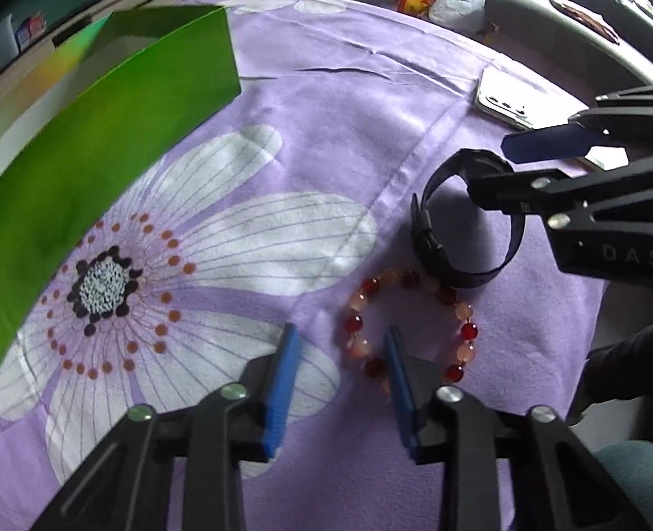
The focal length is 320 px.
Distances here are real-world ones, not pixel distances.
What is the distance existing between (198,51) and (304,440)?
21.3 centimetres

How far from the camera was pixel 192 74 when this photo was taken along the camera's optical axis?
0.518 ft

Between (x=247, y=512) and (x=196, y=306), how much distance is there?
9.4cm

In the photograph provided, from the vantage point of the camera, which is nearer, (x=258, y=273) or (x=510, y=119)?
(x=258, y=273)

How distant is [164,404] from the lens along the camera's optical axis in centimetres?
11.6

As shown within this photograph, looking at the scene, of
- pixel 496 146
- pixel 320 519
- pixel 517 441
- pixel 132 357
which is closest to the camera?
pixel 517 441

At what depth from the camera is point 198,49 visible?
5.82 inches

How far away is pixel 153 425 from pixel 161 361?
0.07 meters

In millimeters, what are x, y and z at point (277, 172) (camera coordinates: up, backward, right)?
(51, -169, -27)

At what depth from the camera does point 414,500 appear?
0.10 metres

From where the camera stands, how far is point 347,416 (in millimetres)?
115

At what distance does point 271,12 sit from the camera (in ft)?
0.97

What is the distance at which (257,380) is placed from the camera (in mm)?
87

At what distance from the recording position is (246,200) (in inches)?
6.34

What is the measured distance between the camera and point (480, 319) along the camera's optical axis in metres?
0.13

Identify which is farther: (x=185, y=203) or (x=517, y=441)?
(x=185, y=203)

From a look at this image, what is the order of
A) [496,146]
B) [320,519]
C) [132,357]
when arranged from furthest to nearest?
[496,146]
[132,357]
[320,519]

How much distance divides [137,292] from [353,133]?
0.15m

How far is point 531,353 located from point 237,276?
142 millimetres

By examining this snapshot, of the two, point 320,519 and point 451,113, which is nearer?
point 320,519

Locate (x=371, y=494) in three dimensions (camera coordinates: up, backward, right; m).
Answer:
(-0.091, -0.100, 0.017)

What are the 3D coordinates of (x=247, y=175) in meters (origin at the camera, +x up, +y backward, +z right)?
(0.050, -0.168, -0.044)

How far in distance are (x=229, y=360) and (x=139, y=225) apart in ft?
0.31
